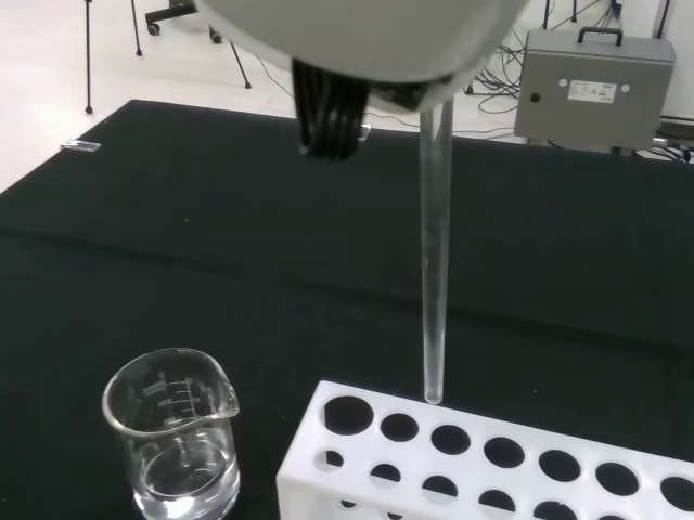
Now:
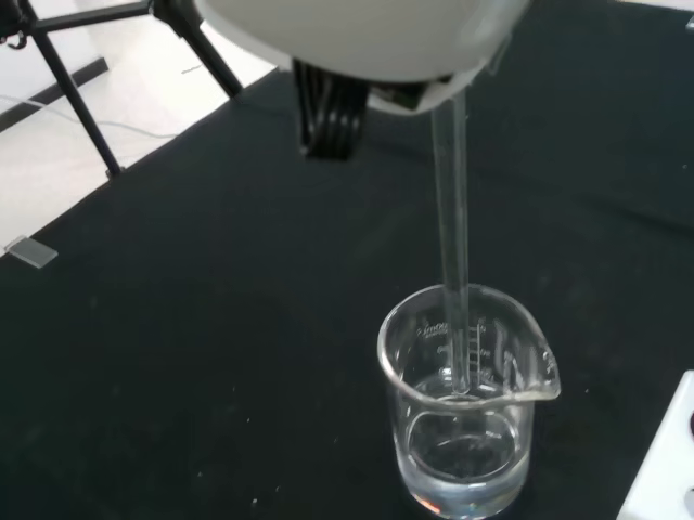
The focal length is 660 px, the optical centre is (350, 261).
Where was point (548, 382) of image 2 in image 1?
[231, 407]
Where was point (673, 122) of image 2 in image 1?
[339, 212]
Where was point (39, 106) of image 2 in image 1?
out of view
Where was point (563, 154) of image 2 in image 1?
[262, 243]
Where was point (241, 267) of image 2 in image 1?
out of view
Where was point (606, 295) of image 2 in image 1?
[295, 345]
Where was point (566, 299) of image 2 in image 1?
[267, 353]
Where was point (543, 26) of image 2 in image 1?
[243, 143]
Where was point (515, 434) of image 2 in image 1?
[225, 455]
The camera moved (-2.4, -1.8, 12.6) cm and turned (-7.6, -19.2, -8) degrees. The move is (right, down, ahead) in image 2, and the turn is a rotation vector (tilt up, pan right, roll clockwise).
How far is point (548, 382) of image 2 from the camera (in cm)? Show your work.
Match in image 1: (231, 407)
Lens distortion: small
Without the rotation = (231, 407) rotated by (7.6, 19.2, 8) degrees = (441, 314)
Shift in x = 441 − 548 = -107 px
Pixels from centre = 441 − 350 = 91 px
Depth = (focal length × move right − pixels from centre × move ahead) / shift = (660 × (-2.4) − 91 × 12.6) / (-107) = (-1584 − 1146.6) / (-107) = -2730.6 / (-107) = 25.5 cm
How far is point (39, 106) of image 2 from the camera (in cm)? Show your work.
Match in image 1: out of view, so can't triangulate
Depth ≈ 225.0 cm
